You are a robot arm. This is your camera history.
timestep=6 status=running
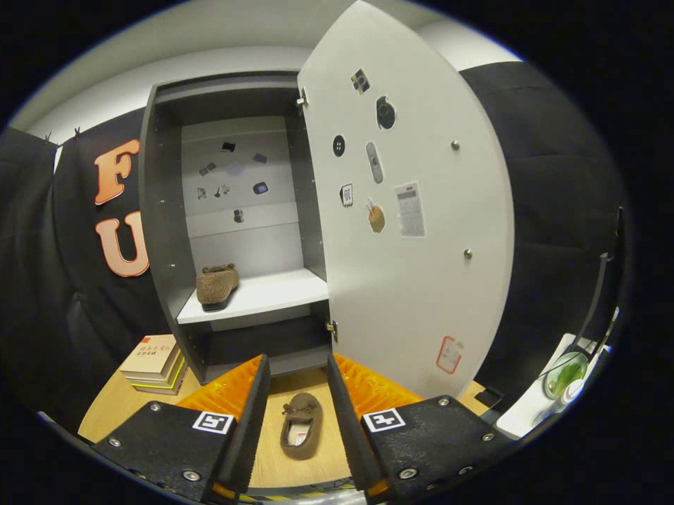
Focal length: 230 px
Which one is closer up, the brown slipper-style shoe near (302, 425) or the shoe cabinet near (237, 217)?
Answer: the brown slipper-style shoe
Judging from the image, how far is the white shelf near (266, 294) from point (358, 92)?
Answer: 19.0 inches
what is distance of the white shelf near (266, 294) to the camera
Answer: 19.4 inches
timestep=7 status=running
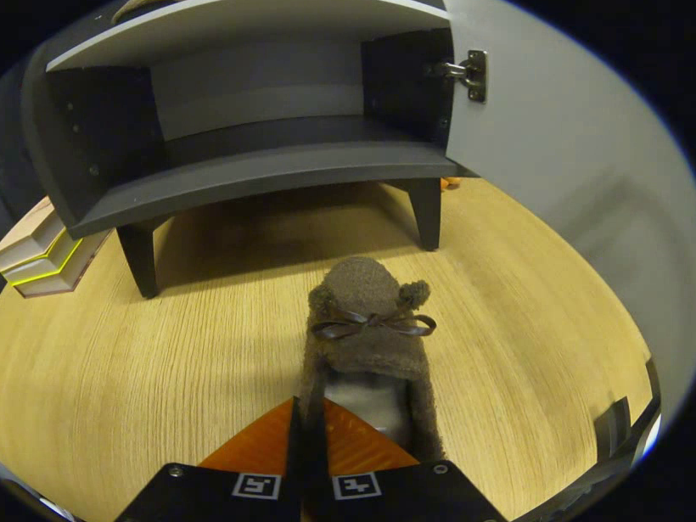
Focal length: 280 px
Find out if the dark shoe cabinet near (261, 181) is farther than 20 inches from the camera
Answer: no
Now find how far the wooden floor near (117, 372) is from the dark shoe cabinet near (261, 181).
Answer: 9.2 inches
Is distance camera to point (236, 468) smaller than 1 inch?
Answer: no
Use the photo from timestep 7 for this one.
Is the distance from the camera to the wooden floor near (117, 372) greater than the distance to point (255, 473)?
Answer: yes
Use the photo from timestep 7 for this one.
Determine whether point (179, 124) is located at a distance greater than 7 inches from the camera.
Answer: yes
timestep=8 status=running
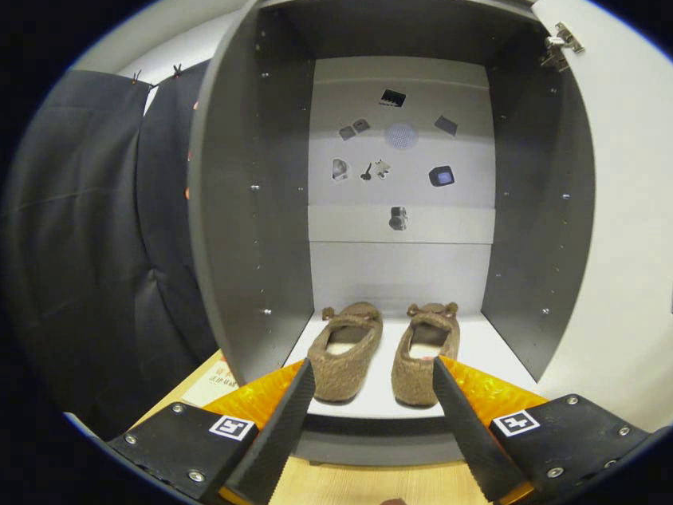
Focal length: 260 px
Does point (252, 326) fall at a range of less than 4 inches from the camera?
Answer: no
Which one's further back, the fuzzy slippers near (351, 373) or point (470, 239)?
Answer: point (470, 239)
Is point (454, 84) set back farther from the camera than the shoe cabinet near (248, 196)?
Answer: yes
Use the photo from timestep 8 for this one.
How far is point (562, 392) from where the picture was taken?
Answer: 6.4 inches
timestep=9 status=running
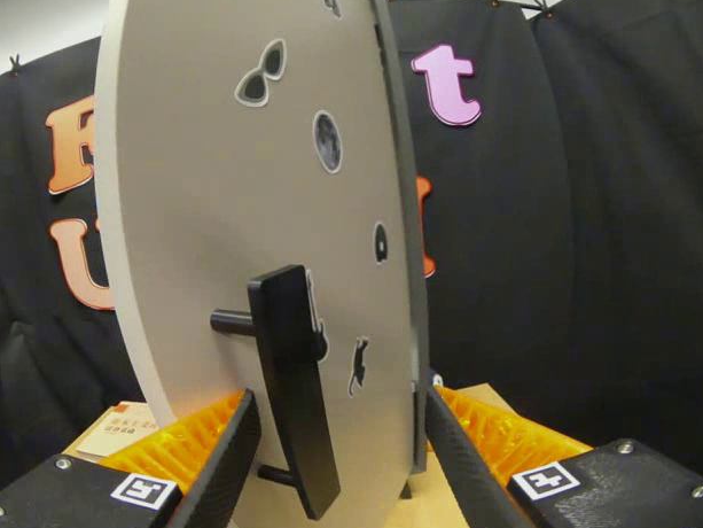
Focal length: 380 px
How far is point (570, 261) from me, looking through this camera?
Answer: 37.3 inches
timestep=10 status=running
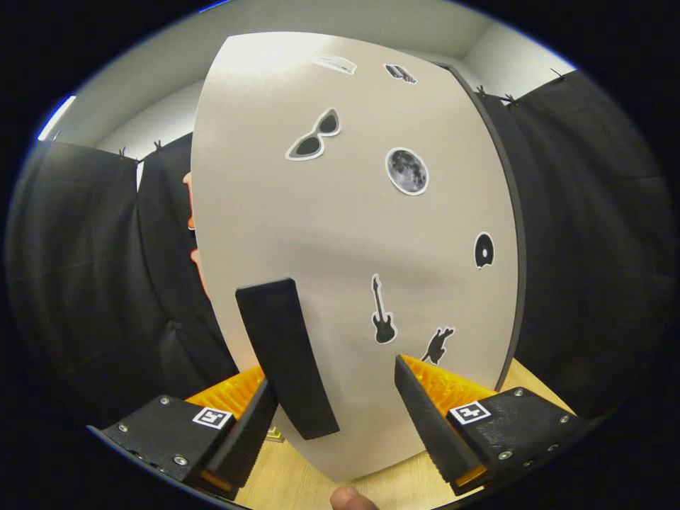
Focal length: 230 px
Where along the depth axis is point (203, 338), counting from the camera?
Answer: 30.9 inches
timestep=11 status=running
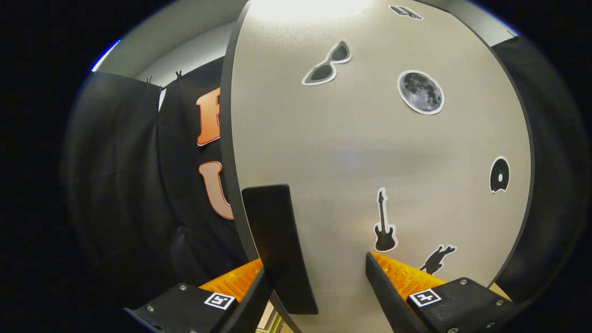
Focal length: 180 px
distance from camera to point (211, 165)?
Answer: 31.5 inches
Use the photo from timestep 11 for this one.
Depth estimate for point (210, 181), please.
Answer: 31.7 inches
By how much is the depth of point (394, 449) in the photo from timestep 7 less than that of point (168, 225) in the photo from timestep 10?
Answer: 27.8 inches
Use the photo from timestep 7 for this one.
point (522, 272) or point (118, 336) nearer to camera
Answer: point (118, 336)
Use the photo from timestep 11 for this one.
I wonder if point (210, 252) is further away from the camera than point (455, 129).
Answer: yes
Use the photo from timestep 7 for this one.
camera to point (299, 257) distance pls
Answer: 11.5 inches
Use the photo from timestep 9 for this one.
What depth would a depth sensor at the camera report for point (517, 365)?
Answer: 38.9 inches
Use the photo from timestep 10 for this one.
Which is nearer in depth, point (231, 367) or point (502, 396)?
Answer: point (502, 396)
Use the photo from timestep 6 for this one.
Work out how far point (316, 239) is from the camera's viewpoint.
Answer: 23.0 inches
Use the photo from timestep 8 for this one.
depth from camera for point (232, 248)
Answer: 9.6 inches
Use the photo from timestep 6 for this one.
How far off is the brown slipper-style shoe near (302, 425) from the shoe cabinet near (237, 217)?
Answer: 25.9 inches
